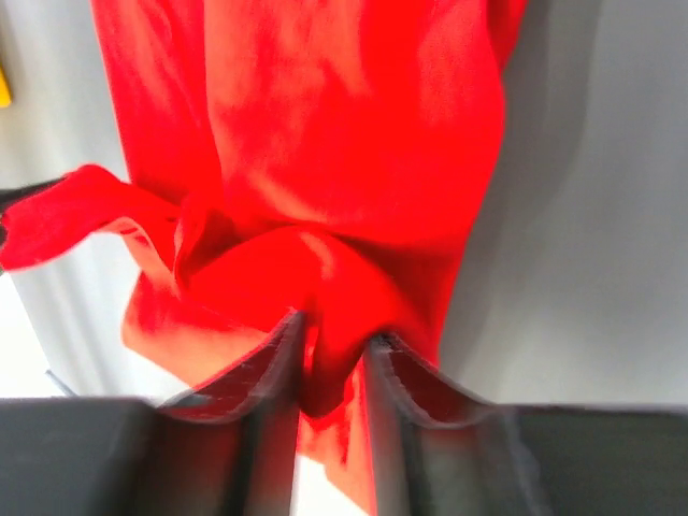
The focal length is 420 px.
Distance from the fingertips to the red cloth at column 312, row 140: 6.3 centimeters.
